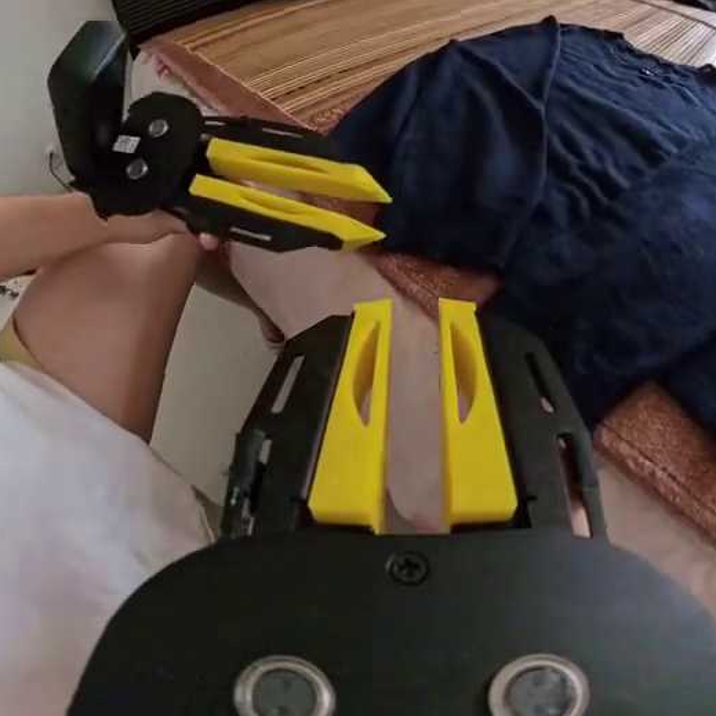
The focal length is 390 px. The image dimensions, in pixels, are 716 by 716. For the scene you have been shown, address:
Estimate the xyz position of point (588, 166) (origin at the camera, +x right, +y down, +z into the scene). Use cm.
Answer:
(30.7, -24.4, 41.0)

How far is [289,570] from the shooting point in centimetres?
5.5

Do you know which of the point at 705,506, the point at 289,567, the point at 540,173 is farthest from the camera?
the point at 540,173

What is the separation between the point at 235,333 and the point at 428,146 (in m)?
1.130

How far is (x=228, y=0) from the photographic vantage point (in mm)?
1201

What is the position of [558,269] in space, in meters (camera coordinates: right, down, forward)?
(0.197, -0.081, 0.342)

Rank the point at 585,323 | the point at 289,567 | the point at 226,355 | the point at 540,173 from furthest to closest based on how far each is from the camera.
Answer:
the point at 226,355 → the point at 540,173 → the point at 585,323 → the point at 289,567

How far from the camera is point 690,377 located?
10.11 inches

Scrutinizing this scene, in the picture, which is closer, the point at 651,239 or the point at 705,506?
the point at 705,506

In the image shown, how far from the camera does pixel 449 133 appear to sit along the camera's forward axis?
0.470m

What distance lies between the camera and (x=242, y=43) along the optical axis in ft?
2.664

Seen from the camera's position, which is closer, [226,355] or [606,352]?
[606,352]

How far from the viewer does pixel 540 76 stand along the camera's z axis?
0.517 m

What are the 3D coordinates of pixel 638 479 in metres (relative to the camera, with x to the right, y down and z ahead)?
(0.207, 0.107, 0.248)

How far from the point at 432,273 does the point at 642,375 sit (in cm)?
22.1

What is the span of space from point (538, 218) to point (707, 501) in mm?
332

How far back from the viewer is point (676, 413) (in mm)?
255

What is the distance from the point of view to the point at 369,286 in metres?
0.394

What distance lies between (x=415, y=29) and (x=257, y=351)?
44.45 inches

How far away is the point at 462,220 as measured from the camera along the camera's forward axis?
0.398 m

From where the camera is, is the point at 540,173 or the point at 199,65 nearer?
the point at 540,173

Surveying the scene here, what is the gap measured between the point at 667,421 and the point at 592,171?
340 millimetres

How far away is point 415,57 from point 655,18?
90.7 centimetres
